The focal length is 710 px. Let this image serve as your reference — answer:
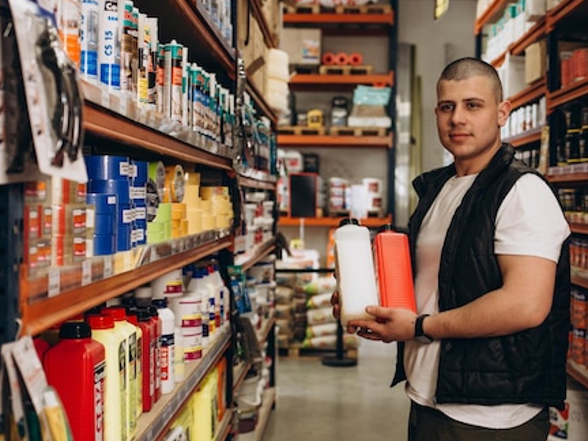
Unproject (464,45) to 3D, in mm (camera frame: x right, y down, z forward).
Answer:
(2333, -2390, 9578)

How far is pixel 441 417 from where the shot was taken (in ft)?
7.08

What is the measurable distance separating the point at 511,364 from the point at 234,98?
1903 mm

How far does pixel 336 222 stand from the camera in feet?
27.1

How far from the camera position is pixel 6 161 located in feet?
3.65

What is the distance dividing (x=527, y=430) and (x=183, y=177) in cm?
137

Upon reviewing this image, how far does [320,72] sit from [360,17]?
83cm

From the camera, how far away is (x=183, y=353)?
2.50 m

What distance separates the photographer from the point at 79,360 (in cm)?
153

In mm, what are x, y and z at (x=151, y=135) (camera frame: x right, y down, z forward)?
(-389, -233, 1963)

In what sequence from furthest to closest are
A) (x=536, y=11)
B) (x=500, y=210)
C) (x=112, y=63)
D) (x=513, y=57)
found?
1. (x=513, y=57)
2. (x=536, y=11)
3. (x=500, y=210)
4. (x=112, y=63)

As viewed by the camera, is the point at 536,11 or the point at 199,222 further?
the point at 536,11

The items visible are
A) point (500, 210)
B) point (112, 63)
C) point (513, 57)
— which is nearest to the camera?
point (112, 63)

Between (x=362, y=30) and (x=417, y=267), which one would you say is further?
(x=362, y=30)

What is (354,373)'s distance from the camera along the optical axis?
21.2 feet

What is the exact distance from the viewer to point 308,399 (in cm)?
565

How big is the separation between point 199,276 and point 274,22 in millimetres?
3042

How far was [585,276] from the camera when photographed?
369cm

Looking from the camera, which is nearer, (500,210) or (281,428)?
(500,210)

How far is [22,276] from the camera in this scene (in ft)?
3.82

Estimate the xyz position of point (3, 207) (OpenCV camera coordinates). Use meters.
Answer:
(-0.46, -0.02, 1.14)

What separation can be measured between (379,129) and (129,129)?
668cm

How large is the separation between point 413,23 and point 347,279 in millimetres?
8037
